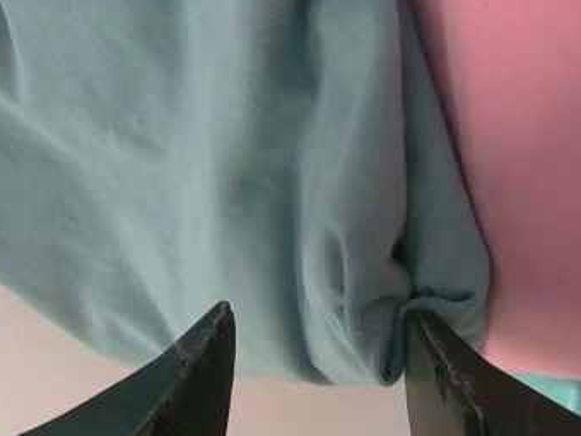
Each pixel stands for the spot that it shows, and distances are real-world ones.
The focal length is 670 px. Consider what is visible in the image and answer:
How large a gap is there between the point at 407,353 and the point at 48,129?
14.4 centimetres

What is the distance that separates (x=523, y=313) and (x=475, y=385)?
0.05 m

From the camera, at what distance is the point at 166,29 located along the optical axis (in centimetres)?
18.1

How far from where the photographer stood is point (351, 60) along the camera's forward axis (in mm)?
145

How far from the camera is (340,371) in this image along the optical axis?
195 mm

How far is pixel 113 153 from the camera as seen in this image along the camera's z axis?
22.2cm

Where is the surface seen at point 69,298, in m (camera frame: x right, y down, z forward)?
(-0.087, 0.032, 0.270)

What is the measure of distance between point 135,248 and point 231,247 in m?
0.08

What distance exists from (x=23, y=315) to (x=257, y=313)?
14.9cm

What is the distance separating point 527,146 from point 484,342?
0.05 metres

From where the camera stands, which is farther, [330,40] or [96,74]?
[96,74]

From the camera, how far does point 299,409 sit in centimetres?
38.2

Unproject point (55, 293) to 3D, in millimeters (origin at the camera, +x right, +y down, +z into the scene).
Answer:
(-91, 29, 267)

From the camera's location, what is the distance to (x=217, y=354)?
0.388 feet

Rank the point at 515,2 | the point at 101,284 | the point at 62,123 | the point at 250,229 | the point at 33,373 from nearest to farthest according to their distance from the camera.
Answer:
the point at 515,2 → the point at 250,229 → the point at 62,123 → the point at 101,284 → the point at 33,373

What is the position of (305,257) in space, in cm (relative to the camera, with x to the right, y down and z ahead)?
(0.4, 1.0, 17.4)

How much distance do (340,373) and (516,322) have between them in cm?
7.1

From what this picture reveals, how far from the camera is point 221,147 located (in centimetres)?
16.6

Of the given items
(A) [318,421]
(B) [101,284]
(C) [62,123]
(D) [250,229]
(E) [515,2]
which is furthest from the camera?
(A) [318,421]

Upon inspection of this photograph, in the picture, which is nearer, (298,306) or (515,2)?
(515,2)

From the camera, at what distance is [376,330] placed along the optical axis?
151 mm

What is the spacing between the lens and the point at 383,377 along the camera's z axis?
15.5 cm

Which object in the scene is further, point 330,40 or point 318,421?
point 318,421
